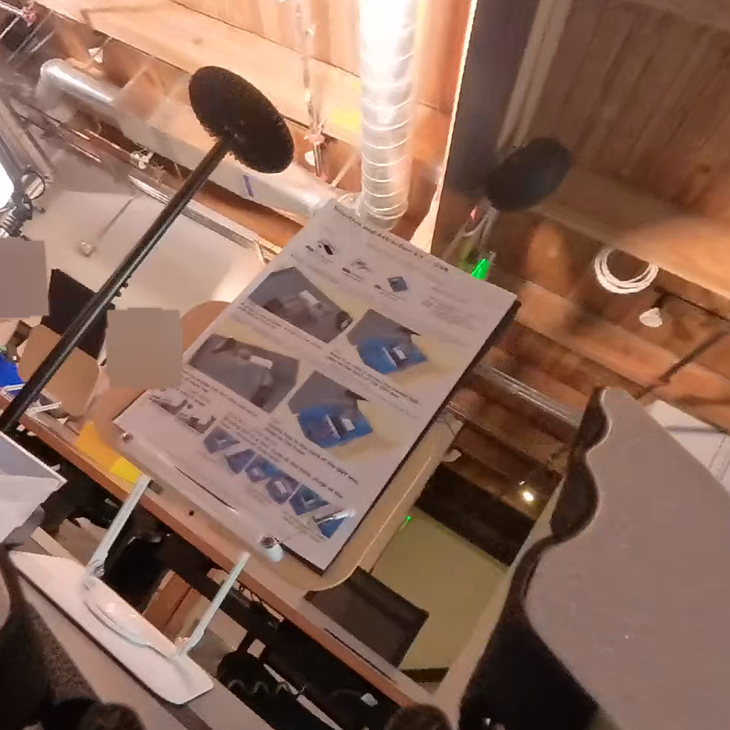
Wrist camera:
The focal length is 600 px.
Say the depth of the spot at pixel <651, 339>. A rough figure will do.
Approximately 4.6 meters
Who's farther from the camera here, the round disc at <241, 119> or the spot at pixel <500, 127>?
The spot at pixel <500, 127>
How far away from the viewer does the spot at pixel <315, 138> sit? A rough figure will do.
Approximately 3.6 meters
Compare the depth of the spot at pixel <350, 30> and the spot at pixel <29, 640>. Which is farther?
The spot at pixel <350, 30>
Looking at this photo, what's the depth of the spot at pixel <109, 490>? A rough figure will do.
Approximately 1.8 meters
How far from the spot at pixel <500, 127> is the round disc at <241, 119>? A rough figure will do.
Approximately 1.4 meters
